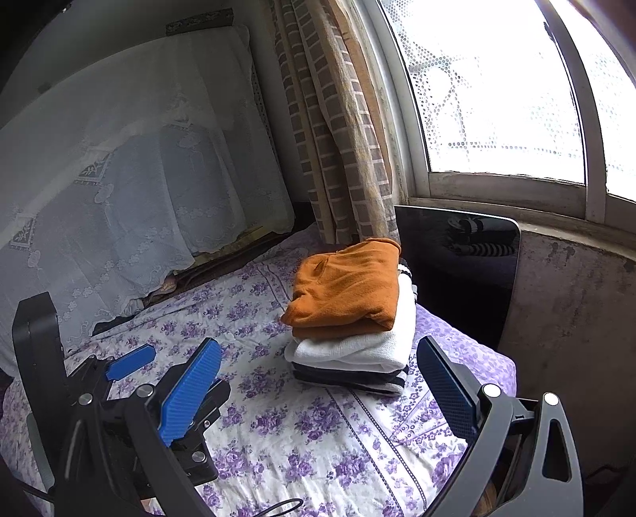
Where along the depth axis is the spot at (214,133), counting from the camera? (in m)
Close to 0.761 metres.
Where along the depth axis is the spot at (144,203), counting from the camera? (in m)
Close to 0.677 metres.
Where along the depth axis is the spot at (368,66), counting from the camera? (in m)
Close to 0.495 metres.
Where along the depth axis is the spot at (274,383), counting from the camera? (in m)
Close to 0.397 metres.
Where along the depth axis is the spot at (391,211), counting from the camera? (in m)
Close to 0.549 metres.
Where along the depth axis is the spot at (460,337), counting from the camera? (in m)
Close to 0.338 metres.
